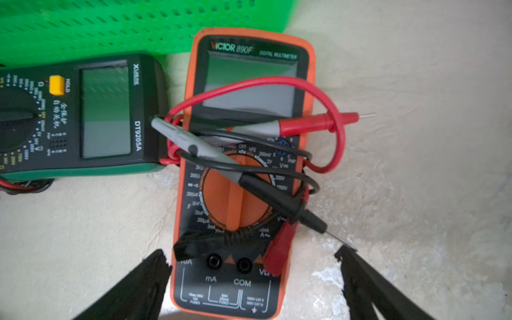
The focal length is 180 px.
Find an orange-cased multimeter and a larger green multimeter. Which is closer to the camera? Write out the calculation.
Orange-cased multimeter: pixel (223, 283), depth ≈ 11.0 cm
Larger green multimeter: pixel (79, 109), depth ≈ 13.5 cm
Compare the depths: 11.0 < 13.5
Closer to the camera: orange-cased multimeter
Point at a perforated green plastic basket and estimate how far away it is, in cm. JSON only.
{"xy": [50, 30], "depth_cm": 11.9}
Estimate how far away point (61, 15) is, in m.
0.109
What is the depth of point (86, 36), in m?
0.127
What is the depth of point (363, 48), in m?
0.158
